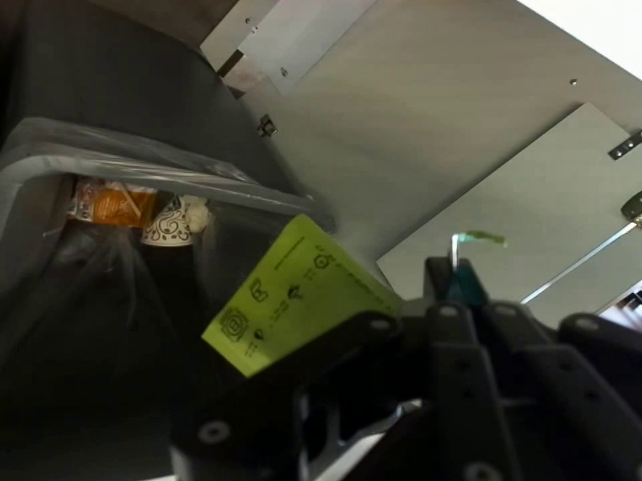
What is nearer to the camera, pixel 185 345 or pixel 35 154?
pixel 35 154

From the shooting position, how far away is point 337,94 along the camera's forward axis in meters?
0.822

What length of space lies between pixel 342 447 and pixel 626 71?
640mm

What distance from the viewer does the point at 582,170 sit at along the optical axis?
0.551 metres

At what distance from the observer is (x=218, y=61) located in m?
0.903

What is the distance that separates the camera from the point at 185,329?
789mm

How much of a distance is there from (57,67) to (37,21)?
12.6 centimetres

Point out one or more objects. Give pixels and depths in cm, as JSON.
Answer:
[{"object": "cup", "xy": [165, 228], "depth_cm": 77.8}, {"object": "orange wrapper", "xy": [122, 205], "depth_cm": 71.8}]

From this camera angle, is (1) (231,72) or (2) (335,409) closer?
(2) (335,409)

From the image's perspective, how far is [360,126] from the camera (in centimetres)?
76.5

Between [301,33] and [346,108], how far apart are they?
0.205 m

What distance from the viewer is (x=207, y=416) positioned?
3.61 inches

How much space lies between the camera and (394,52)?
2.590ft

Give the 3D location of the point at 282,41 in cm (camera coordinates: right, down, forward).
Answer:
(-6.9, -36.2, 89.9)

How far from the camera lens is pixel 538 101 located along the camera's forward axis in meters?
0.617

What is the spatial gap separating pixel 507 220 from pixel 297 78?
496 mm

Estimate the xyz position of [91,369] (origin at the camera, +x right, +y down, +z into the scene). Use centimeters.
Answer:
(-31.6, 17.9, 70.4)
